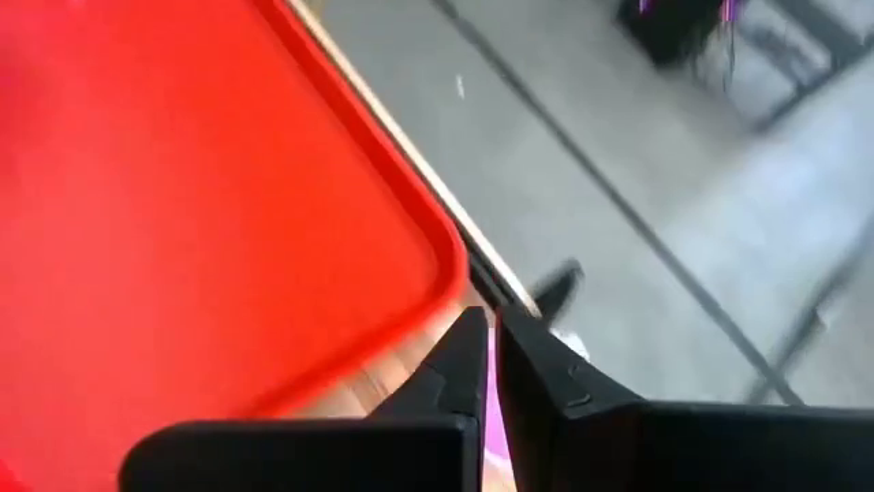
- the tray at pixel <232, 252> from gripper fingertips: 30.5 centimeters
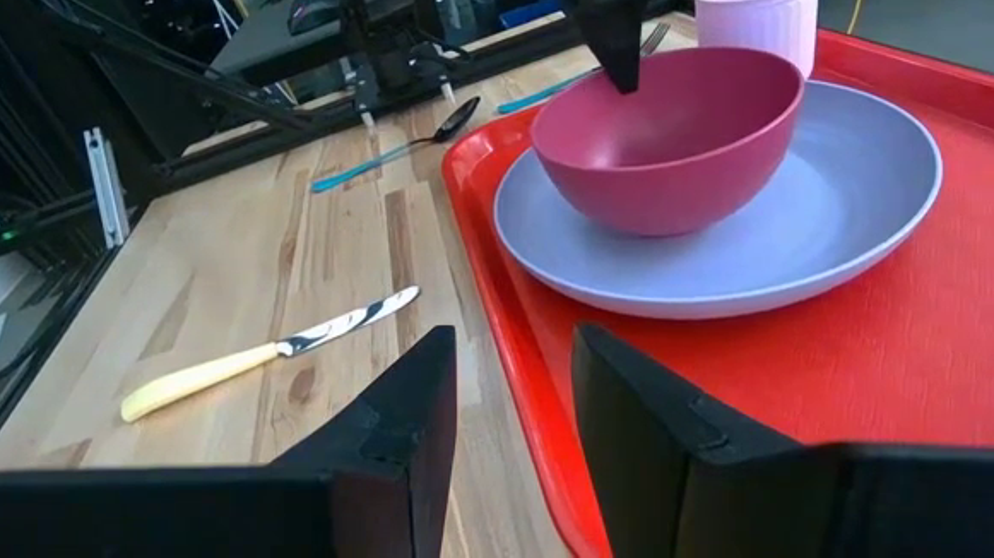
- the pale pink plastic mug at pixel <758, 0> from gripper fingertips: 40.4 centimeters
